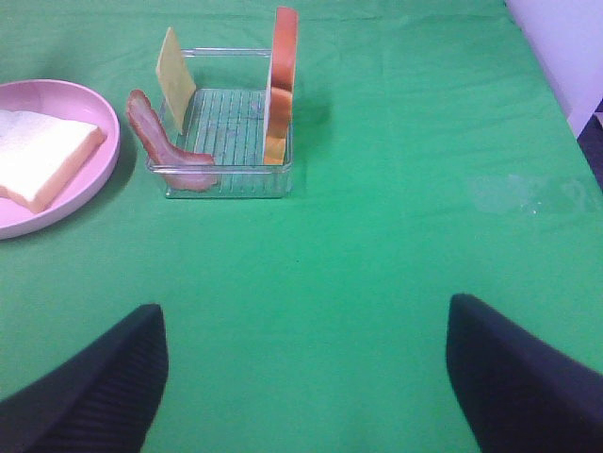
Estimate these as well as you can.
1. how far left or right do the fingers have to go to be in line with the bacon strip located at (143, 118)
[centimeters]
left: 13.4 centimeters
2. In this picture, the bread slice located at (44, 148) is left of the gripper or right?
left
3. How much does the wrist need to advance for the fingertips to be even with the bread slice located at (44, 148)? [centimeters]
35.6 centimeters
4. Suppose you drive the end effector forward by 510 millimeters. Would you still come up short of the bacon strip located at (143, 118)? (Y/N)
N
